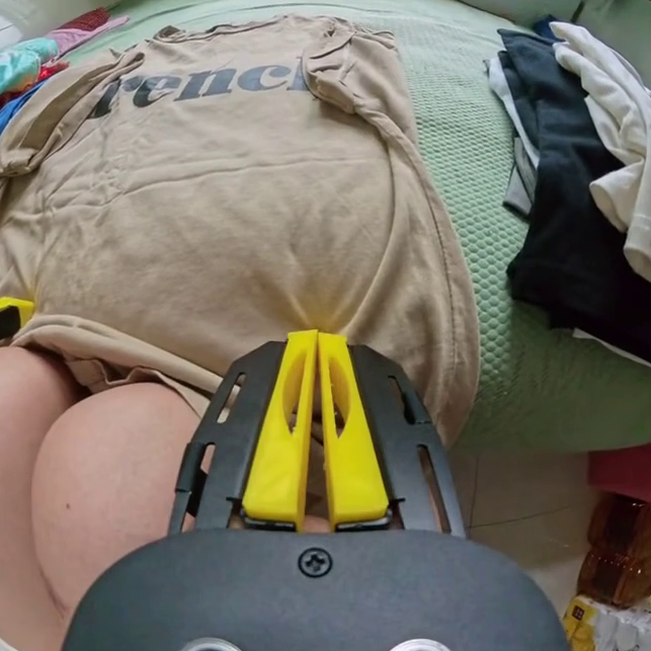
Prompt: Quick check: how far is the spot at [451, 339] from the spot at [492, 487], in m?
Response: About 0.662 metres

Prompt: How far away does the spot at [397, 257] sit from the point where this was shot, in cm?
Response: About 16.3 centimetres

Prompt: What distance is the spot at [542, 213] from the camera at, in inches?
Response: About 5.2 inches

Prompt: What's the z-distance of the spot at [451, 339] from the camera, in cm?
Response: About 15.8 centimetres

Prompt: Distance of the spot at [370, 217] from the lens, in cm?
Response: About 16.9 centimetres

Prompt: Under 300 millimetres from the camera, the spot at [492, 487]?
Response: No

